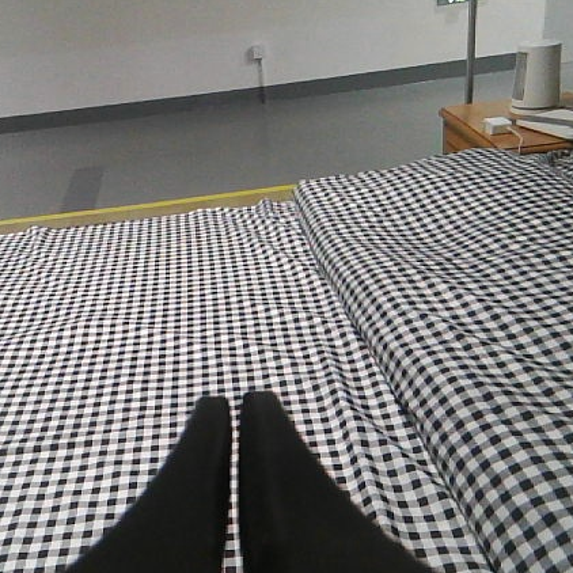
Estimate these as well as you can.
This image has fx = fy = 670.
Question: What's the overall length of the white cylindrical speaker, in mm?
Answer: 180 mm

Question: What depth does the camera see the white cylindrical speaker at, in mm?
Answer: 1805 mm

